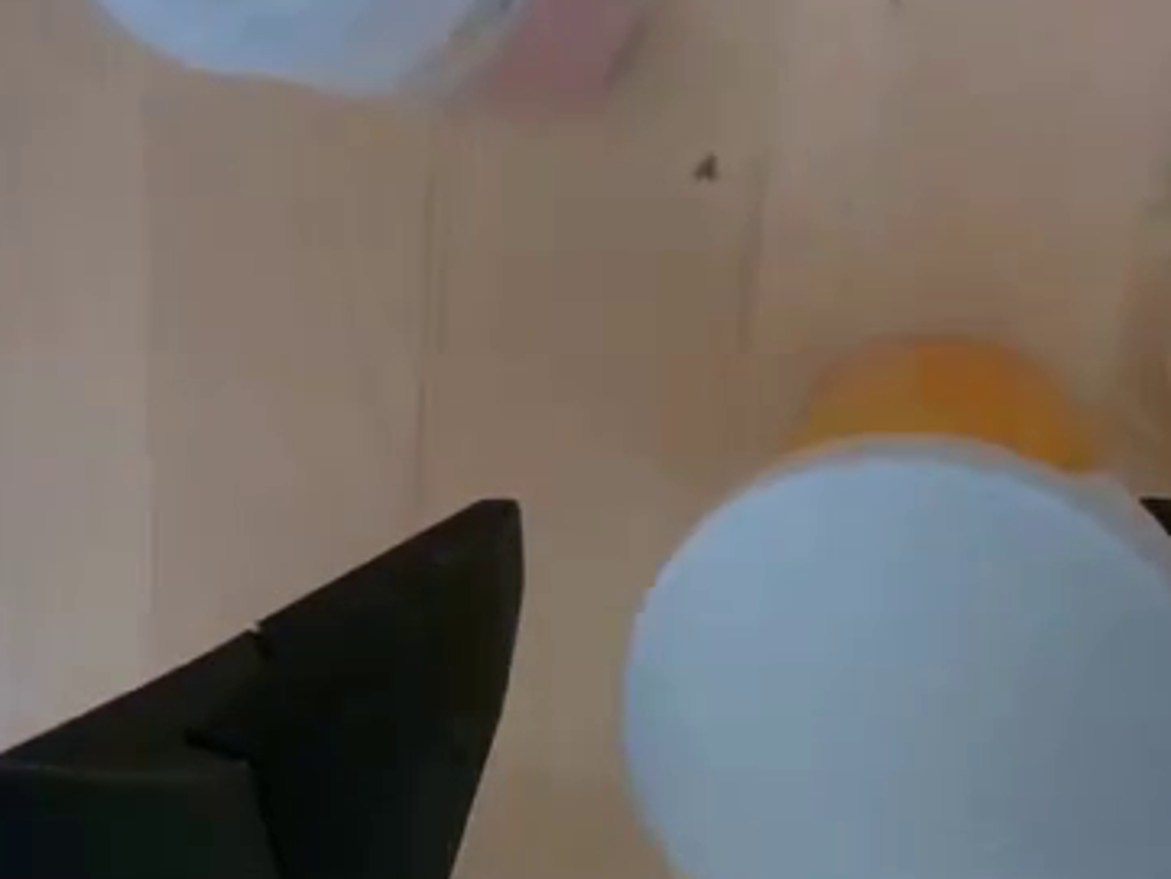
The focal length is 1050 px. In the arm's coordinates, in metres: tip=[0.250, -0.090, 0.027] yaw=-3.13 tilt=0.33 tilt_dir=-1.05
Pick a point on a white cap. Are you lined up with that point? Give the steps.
White cap: at (926, 695)
Spot straight below the gripper: (813, 561)
Offset right in the picture ≈ 0.011 m
Offset up in the picture ≈ -0.003 m
Picture right, in the arm's axes = (cos(yaw), sin(yaw)) = (cos(-3.13), sin(-3.13)) = (-1.000, -0.012)
Picture up, in the arm's axes = (-sin(yaw), cos(yaw)) = (0.012, -1.000)
Move = offset right · picture right + offset up · picture up = 0.011 · (-1.000, -0.012) + (-0.003) · (0.012, -1.000) = (-0.011, 0.003) m
Target = tip + move = (0.250, -0.090) + (-0.011, 0.003) = (0.239, -0.087) m
Length of the move = √((-0.011)² + 0.003²) = 0.011 m
Lined up (within 0.02 m)? 0.011 < 0.02, so yes
